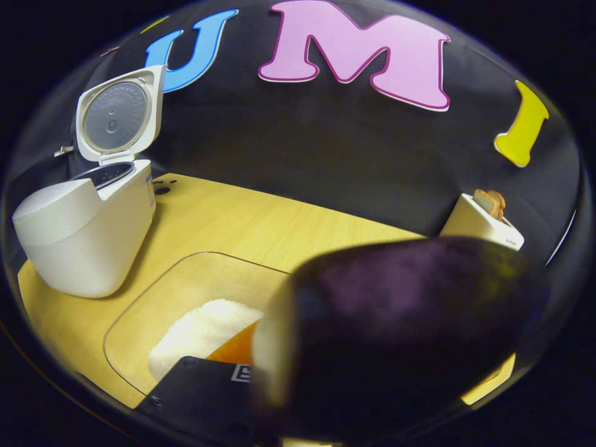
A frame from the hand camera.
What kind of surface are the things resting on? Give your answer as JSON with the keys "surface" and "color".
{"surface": "wood-look tabletop", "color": "light yellowish brown"}

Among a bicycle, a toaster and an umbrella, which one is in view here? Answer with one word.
Toaster

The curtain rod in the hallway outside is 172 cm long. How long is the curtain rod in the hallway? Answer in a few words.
172 cm long

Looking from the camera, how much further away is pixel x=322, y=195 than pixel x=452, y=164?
Depth difference is 181 millimetres.

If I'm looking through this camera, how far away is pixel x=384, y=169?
The depth is 384 millimetres.

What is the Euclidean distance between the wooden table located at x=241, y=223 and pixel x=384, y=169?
Straight line: 334 millimetres.

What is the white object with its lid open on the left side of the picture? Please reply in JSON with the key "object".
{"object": "rice cooker"}

